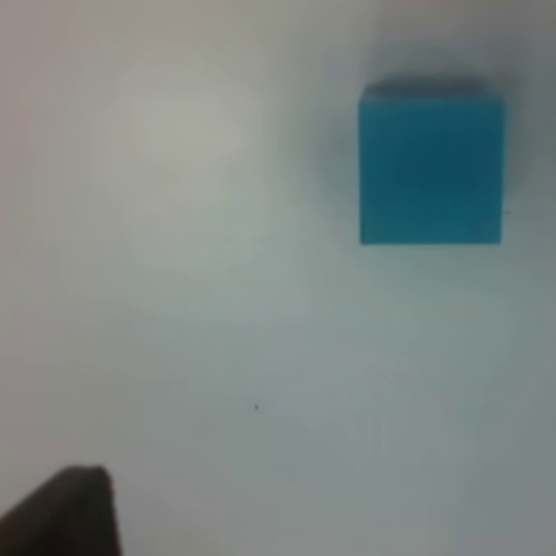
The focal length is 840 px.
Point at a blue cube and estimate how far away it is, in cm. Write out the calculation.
Location: (432, 165)
Endpoints: (360, 160), (503, 160)
Span in the image = 503 - 360 = 143 px
Real span ≈ 3.9 cm
Distance = focal length * real span / span in the image = 840 * 3.9 / 143 = 22.9 cm
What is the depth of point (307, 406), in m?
0.296
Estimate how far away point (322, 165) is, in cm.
27.1
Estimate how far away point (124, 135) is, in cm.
27.0
